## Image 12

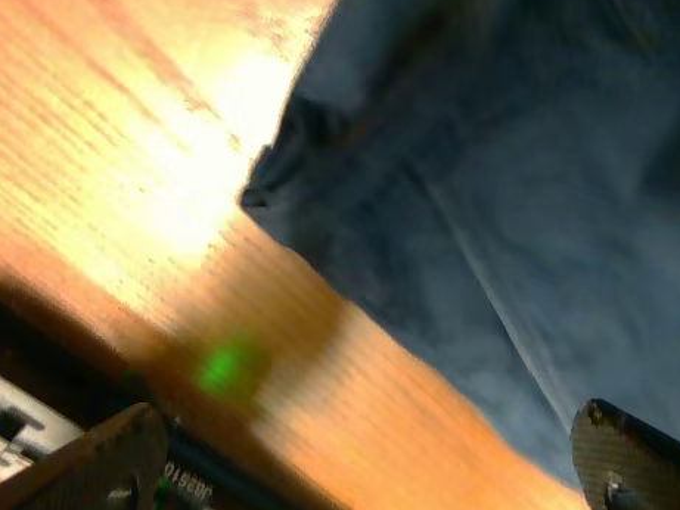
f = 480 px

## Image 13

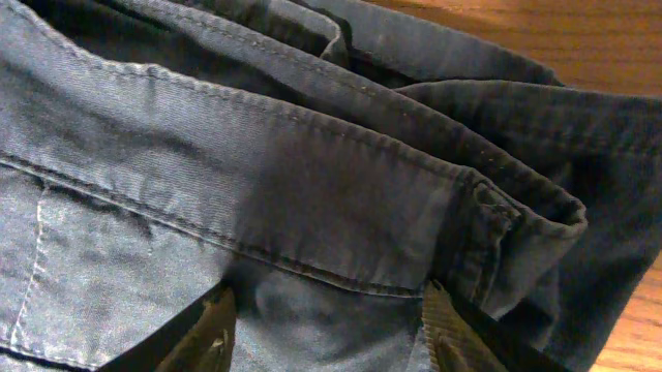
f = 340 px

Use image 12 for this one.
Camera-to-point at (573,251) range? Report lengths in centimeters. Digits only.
14.8
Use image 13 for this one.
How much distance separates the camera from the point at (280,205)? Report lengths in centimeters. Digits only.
8.9
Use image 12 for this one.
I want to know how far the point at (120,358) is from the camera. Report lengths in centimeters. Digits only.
21.5
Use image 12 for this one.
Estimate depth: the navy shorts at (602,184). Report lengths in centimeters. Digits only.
13.6
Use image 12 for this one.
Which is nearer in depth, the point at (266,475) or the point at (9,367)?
point at (9,367)
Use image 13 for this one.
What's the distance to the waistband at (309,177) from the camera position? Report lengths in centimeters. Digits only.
8.7
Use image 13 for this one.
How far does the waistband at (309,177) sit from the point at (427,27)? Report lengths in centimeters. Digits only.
5.1
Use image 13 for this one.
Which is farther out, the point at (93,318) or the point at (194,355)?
point at (93,318)
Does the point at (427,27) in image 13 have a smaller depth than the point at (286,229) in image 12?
yes
